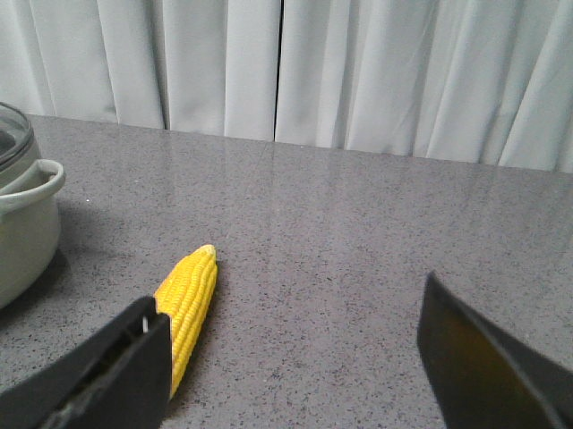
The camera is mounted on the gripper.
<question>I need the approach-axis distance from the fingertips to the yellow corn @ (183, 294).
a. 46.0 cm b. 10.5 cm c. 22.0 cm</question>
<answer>c</answer>
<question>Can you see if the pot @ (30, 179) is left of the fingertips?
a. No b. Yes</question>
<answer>b</answer>
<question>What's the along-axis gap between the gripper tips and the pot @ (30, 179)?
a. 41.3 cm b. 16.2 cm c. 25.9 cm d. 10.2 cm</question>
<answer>c</answer>
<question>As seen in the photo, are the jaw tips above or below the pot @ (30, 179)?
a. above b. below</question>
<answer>b</answer>
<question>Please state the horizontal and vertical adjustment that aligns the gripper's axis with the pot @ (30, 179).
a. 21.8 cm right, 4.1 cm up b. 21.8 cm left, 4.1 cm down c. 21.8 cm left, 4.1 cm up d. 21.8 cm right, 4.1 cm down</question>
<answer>b</answer>
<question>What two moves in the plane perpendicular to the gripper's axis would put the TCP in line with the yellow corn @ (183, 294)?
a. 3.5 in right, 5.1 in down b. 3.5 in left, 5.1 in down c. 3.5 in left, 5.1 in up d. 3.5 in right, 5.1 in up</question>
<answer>b</answer>
